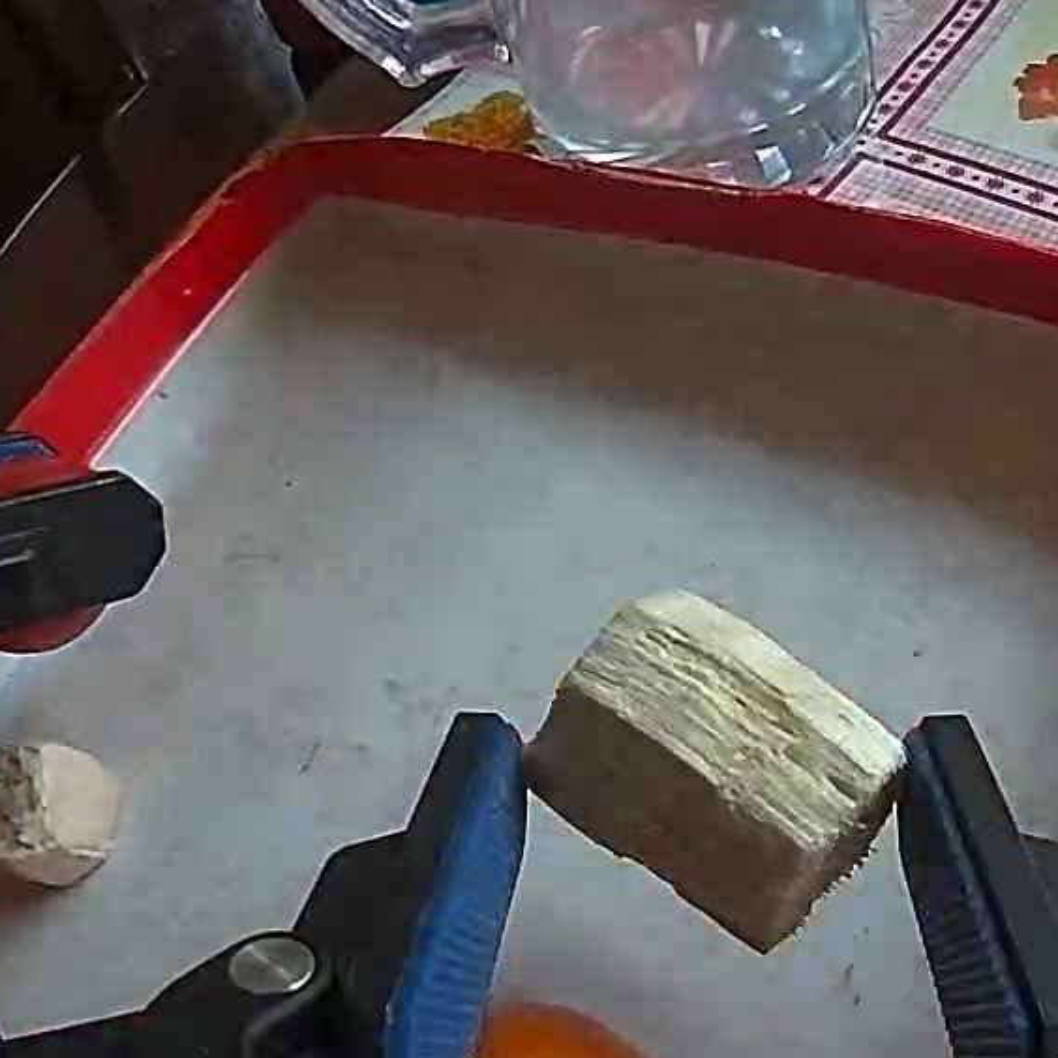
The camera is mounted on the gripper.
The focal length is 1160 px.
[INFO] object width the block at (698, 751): 3cm
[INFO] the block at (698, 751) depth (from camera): 11cm
